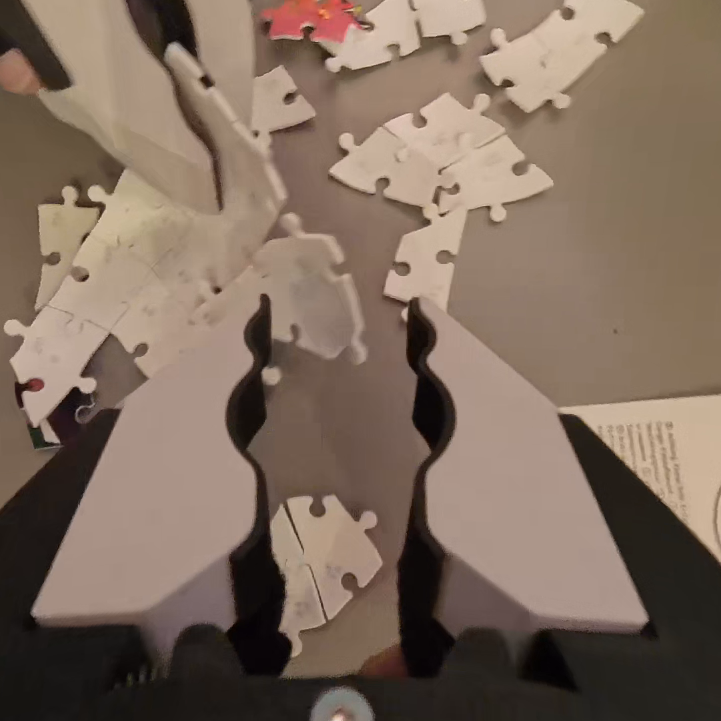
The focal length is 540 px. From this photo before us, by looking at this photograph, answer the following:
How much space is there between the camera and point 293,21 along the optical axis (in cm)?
20.2

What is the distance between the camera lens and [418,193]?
195 mm

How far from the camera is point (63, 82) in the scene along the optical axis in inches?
4.90

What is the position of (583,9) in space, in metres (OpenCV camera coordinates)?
(0.083, -0.131, 0.203)

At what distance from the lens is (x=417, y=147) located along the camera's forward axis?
199 mm

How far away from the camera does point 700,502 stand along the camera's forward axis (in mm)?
182

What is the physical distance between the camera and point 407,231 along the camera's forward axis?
198 mm

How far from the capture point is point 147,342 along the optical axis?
0.631 feet

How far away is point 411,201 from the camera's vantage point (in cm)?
19.5

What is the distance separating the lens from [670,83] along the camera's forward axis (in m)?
0.202

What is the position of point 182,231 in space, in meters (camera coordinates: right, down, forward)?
(-0.067, -0.048, 0.195)

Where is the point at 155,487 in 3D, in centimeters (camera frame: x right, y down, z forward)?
(-3.0, 1.9, 7.7)

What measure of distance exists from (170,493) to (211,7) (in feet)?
0.450
